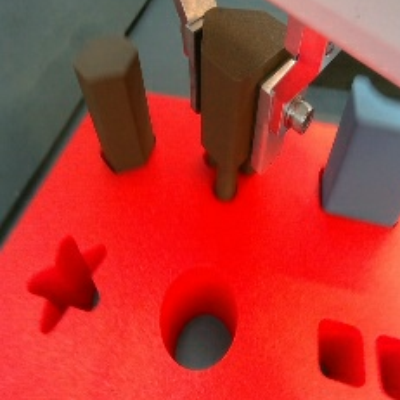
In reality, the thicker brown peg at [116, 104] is 1.2in wide.
